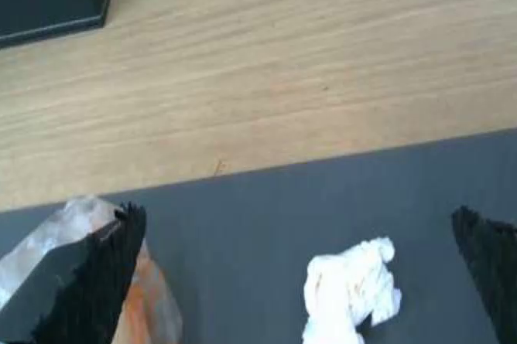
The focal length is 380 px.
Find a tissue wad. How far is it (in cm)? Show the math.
Pixel: (350, 299)
Opposite edges: (303, 298), (401, 298)
Size in pixels = 401 - 303 = 98 px
Real size ≈ 4.9 cm
Depth = focal length · real size / size in pixels = 380 · 4.9 / 98 = 19.0 cm
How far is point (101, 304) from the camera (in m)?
0.095
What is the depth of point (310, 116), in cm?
27.5
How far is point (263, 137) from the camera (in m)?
0.271
